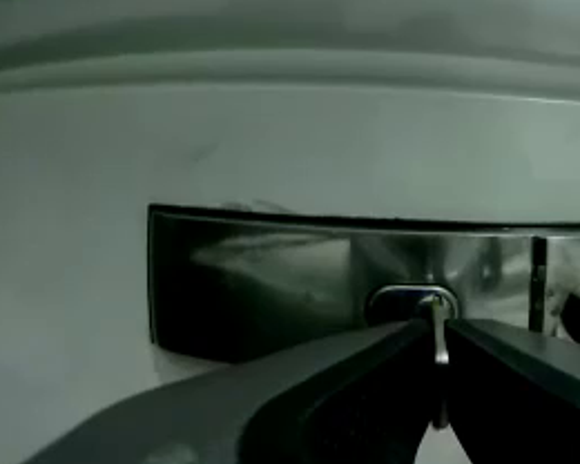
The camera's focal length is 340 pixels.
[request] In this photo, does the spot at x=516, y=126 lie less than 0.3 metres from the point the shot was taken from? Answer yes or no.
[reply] yes
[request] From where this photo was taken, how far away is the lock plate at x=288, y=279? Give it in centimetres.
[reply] That's 14.4 centimetres.
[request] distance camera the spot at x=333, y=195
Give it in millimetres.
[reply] Estimated at 141 millimetres.
